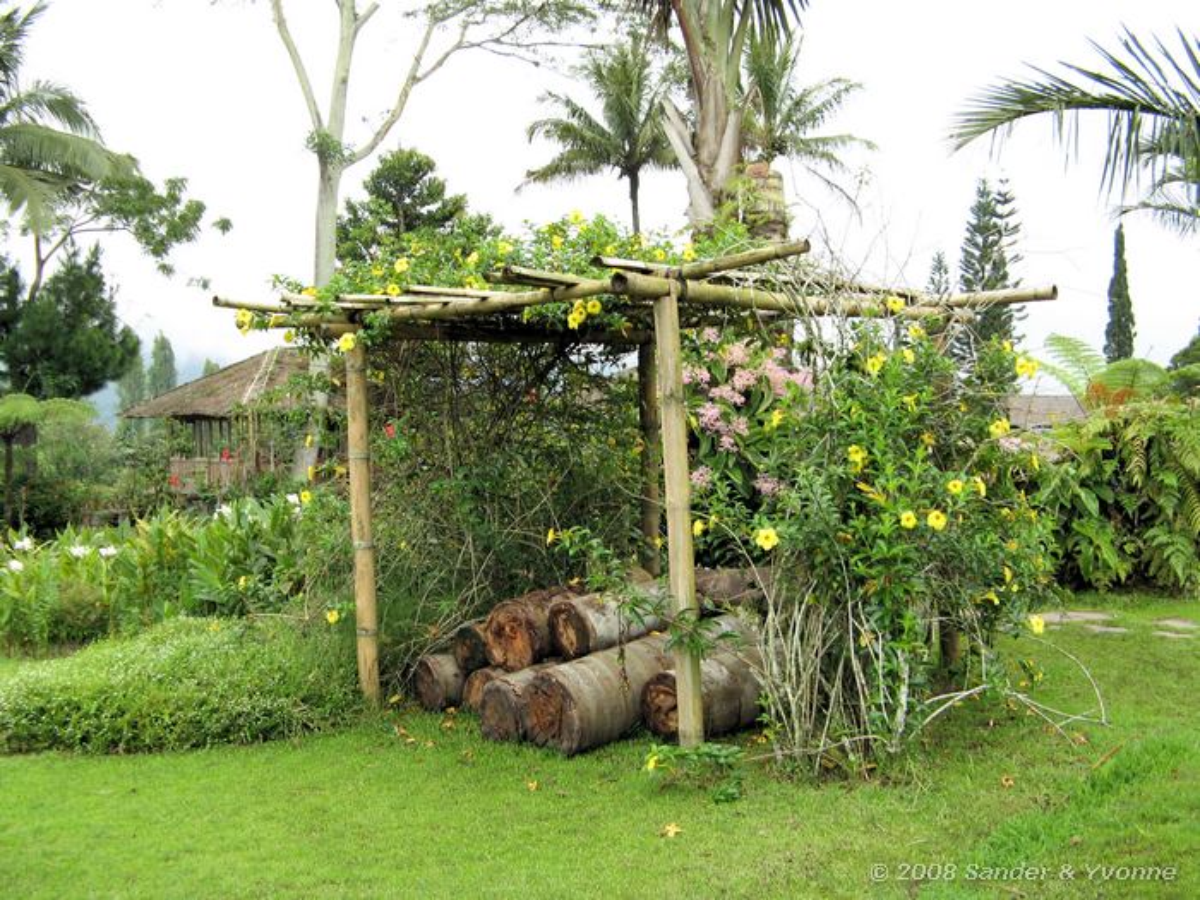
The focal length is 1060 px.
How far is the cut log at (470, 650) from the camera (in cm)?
566.0
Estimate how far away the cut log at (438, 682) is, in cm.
564.5
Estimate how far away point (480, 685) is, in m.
5.559
